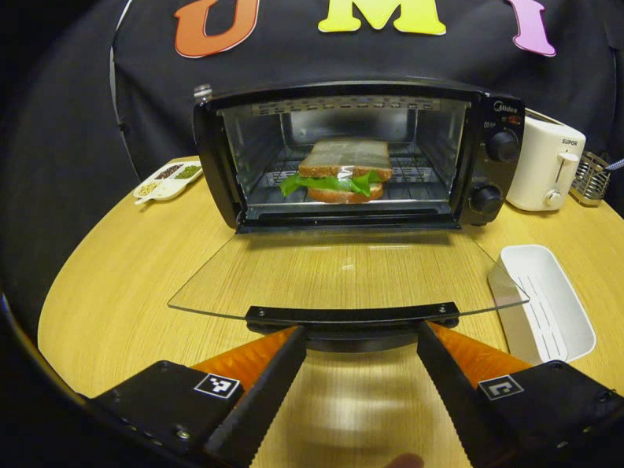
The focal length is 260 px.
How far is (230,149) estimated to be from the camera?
25.2cm

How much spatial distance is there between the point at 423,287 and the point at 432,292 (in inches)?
0.44

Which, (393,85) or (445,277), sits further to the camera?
(445,277)

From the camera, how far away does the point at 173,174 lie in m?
0.485

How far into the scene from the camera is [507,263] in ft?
0.558

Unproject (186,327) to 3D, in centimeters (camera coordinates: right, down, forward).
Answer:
(-13.9, 11.1, 22.6)

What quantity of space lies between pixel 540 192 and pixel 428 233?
0.637 feet

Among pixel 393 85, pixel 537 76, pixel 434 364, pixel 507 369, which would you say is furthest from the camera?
pixel 537 76

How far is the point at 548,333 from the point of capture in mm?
132

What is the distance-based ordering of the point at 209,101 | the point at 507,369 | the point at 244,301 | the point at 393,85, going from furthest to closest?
the point at 244,301, the point at 209,101, the point at 393,85, the point at 507,369

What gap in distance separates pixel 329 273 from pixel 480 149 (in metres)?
0.211

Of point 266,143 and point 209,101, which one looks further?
point 266,143

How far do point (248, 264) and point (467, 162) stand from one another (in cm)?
27.1

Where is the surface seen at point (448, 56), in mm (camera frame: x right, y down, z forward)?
(310, -515, 410)

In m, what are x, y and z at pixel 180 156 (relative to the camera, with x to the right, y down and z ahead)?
(-0.452, -0.276, 0.719)

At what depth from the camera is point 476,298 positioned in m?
0.199

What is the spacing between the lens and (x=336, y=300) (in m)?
0.232

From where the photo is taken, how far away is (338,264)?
0.268m

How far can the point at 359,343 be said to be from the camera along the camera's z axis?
14.5 centimetres

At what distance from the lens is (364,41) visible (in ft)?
1.440

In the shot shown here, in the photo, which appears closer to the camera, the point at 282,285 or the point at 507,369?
the point at 507,369

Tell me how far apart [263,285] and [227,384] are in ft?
0.608

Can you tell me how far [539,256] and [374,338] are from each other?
194 mm
